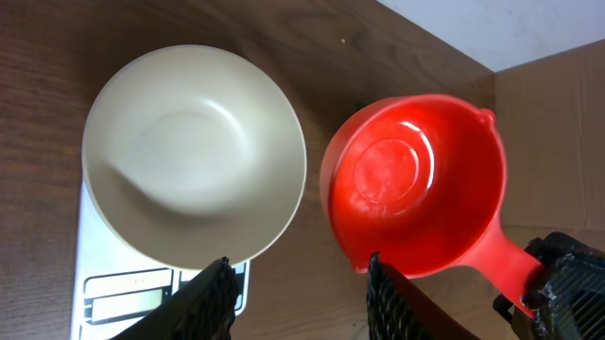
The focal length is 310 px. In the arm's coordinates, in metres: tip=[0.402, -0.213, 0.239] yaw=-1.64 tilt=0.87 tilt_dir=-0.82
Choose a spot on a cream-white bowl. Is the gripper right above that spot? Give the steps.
Cream-white bowl: pixel (194, 155)
Going straight down, the gripper lands at: (158, 238)
Error right in the picture ≈ 0.034 m
Error up in the picture ≈ 0.072 m
Picture right, in the arm's axes = (cos(yaw), sin(yaw)) = (cos(-1.64), sin(-1.64)) = (-0.069, -0.998)
Picture up, in the arm's axes = (-sin(yaw), cos(yaw)) = (0.998, -0.069)
Move = error right × picture right + error up × picture up = 0.034 × (-0.069, -0.998) + 0.072 × (0.998, -0.069) = (0.070, -0.039) m
Goal = tip + move = (0.402, -0.213) + (0.070, -0.039) = (0.472, -0.252) m
Distance to move = √(0.070² + (-0.039)²) = 0.080 m
Lined up (within 0.02 m)? 0.080 ≥ 0.02, so no
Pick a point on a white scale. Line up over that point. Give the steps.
White scale: pixel (125, 283)
Going straight down, the gripper lands at: (158, 238)
Error right in the picture ≈ -0.009 m
Error up in the picture ≈ -0.042 m
Picture right, in the arm's axes = (cos(yaw), sin(yaw)) = (cos(-1.64), sin(-1.64)) = (-0.069, -0.998)
Picture up, in the arm's axes = (-sin(yaw), cos(yaw)) = (0.998, -0.069)
Move = error right × picture right + error up × picture up = -0.009 × (-0.069, -0.998) + (-0.042) × (0.998, -0.069) = (-0.041, 0.012) m
Goal = tip + move = (0.402, -0.213) + (-0.041, 0.012) = (0.361, -0.201) m
Distance to move = √((-0.041)² + 0.012²) = 0.043 m
Lined up to begin with (within 0.02 m)? 0.043 ≥ 0.02, so no
